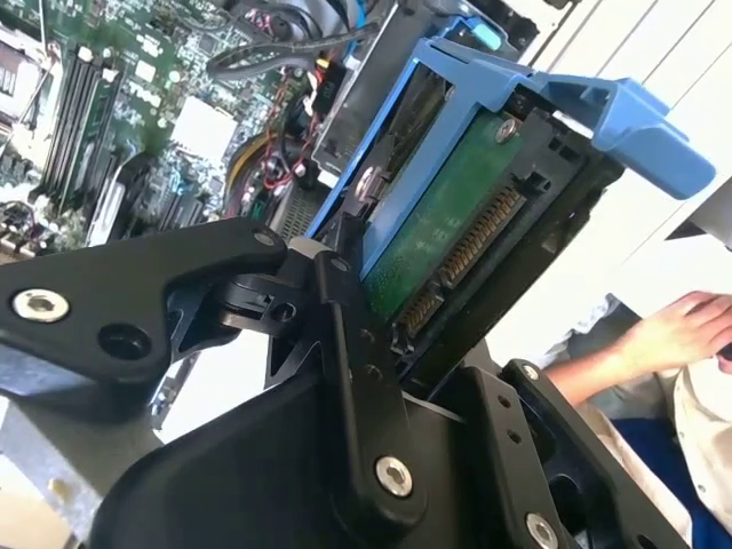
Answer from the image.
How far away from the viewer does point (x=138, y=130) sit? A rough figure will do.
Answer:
15 in
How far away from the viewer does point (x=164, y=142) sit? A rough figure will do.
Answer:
16 in
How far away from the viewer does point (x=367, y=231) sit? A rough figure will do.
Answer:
6 in
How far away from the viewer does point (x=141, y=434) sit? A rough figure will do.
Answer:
3 in
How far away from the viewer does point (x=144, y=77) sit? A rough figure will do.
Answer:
14 in
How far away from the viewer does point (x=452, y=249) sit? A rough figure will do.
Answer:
4 in
